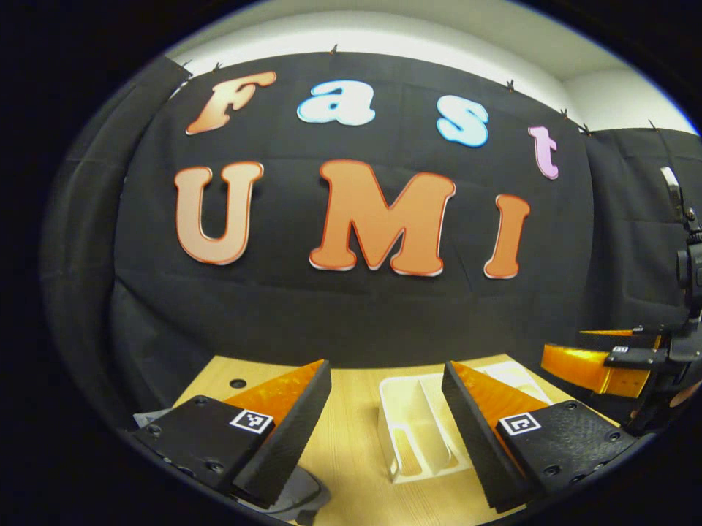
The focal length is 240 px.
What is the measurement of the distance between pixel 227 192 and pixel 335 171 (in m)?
0.319

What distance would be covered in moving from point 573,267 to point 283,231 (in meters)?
1.029

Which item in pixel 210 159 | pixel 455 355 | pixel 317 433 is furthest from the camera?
pixel 455 355

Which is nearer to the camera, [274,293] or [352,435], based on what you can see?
[352,435]

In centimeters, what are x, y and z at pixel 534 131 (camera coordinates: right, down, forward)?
(64.5, -57.0, 52.6)

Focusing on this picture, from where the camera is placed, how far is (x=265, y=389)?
0.098m

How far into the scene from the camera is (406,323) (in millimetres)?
687

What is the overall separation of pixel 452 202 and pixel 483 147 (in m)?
0.257

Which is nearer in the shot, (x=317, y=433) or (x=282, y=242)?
(x=317, y=433)

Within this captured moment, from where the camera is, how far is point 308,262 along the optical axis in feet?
2.101

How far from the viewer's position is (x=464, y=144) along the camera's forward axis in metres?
0.586

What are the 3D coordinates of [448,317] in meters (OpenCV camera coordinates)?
(0.312, 0.201, 0.689)

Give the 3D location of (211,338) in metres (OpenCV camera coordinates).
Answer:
(-0.488, 0.283, 0.662)

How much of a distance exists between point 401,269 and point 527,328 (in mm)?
558

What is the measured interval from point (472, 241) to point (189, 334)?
1018 mm

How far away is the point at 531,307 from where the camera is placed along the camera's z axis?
25.07 inches

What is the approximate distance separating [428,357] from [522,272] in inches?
18.24

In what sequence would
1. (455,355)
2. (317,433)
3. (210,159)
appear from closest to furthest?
(317,433), (210,159), (455,355)

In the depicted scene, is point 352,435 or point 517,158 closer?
point 352,435

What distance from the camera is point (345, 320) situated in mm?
677

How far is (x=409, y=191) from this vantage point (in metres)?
0.613

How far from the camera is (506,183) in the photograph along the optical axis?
59.9cm

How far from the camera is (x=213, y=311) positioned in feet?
2.123
